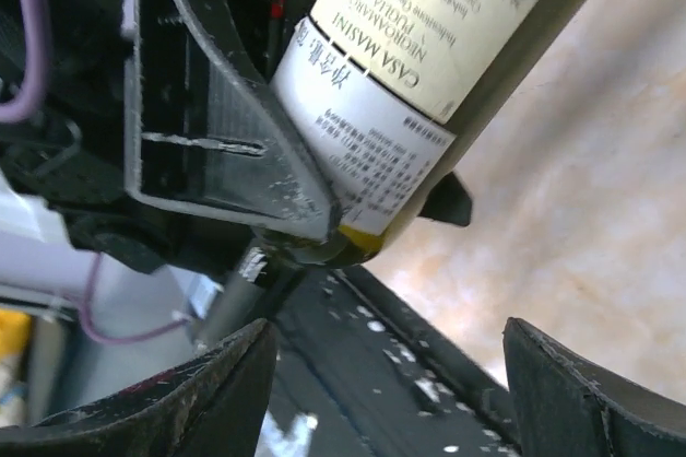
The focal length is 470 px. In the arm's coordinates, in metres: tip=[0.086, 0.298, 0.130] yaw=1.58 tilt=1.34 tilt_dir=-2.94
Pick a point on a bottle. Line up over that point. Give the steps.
Bottle: at (401, 71)
Where the gripper would land: (545, 378)
Error right in the image ≈ 0.028 m (measured parallel to the ground, though from here the point appears left of the landing spot)
Error up in the image ≈ 0.067 m
Image right, in the arm's axes = (cos(yaw), sin(yaw)) = (cos(1.58), sin(1.58)) = (-0.009, 1.000)
Image up, in the arm's axes = (-sin(yaw), cos(yaw)) = (-1.000, -0.009)
Move = error right * image right + error up * image up = 0.028 * (-0.009, 1.000) + 0.067 * (-1.000, -0.009) = (-0.067, 0.027) m
Goal = tip + move = (0.086, 0.298) + (-0.067, 0.027) = (0.019, 0.325) m
Length of the move = sqrt((-0.067)^2 + 0.027^2) = 0.072 m
Lined up already (within 0.02 m)? 0.072 >= 0.02, so no
